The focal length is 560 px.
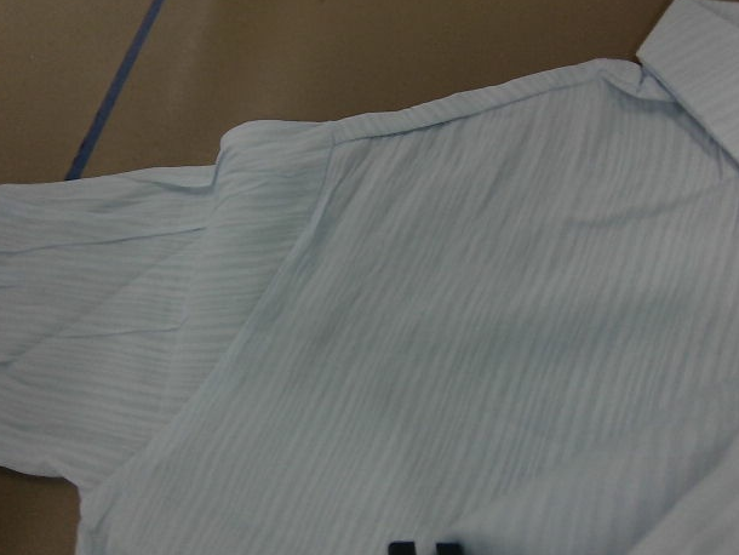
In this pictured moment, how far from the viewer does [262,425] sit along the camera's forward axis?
0.26 meters

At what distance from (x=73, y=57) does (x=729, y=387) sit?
418mm

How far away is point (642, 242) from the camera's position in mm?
240

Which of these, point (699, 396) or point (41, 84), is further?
point (41, 84)

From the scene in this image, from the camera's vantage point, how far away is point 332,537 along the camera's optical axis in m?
0.23

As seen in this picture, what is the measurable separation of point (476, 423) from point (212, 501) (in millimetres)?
122

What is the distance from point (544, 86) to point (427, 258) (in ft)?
0.35

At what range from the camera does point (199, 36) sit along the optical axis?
1.153ft

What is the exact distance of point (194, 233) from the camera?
0.30 meters

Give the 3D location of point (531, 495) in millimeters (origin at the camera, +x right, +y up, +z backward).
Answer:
(53, -72, -185)

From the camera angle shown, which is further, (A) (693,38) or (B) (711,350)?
(A) (693,38)

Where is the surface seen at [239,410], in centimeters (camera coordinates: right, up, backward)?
(-6.0, -6.2, -26.1)

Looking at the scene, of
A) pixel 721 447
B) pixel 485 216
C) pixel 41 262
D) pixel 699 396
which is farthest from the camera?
pixel 41 262

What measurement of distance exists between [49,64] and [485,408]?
1.187ft

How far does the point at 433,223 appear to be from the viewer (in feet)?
0.88

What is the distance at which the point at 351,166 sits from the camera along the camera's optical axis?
291 mm

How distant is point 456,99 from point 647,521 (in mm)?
207

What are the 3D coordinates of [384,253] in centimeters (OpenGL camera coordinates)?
(0.7, 1.1, -27.0)

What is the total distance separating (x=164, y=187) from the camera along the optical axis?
317mm

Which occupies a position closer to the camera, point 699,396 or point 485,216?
point 699,396

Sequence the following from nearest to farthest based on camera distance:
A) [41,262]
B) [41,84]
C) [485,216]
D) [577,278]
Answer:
[577,278], [485,216], [41,262], [41,84]

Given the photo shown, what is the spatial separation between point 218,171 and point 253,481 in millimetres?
163

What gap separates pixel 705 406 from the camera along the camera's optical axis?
0.21 meters
